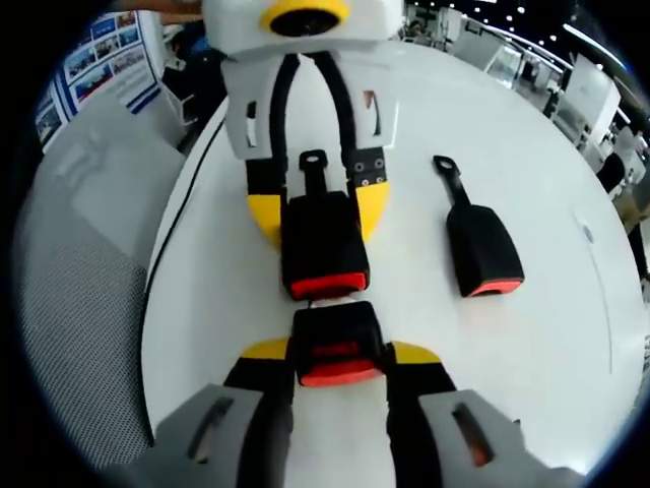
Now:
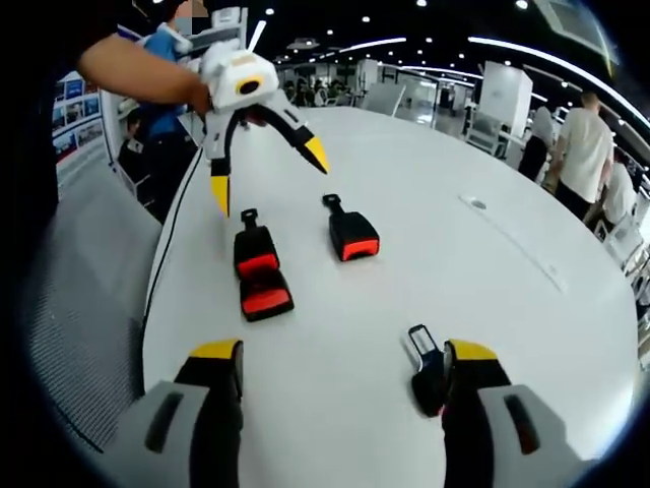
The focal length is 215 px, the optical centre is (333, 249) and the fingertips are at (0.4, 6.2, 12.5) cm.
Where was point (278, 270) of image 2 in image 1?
[368, 307]
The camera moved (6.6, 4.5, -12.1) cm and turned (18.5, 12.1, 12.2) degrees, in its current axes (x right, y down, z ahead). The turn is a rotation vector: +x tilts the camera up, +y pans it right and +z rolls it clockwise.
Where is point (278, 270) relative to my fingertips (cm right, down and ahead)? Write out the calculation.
Same point in image 1: (368, 307)
Lens distortion: small
Corrected for the turn = (368, 307) rotated by (-18.5, -12.1, -12.2) degrees = (345, 384)
Disparity in y = 384 - 270 = 114 px
Pixels from centre = 384 - 249 = 135 px
Depth = (focal length * move down - pixels from centre * move ahead) / disparity = (215 * 4.5 - 135 * (-12.1)) / 114 = (967.5 - (-1633.5)) / 114 = 2601 / 114 = 22.8 cm
Right of the camera: about -5.9 cm
Down from the camera: about 2.4 cm
From the fingertips = (right, down, depth) - fingertips = (-5.9, 2.4, 22.8) - (0.4, 6.2, 12.5) = (-6.3, -3.8, 10.3) cm
Would closing now pinch that exact spot? no
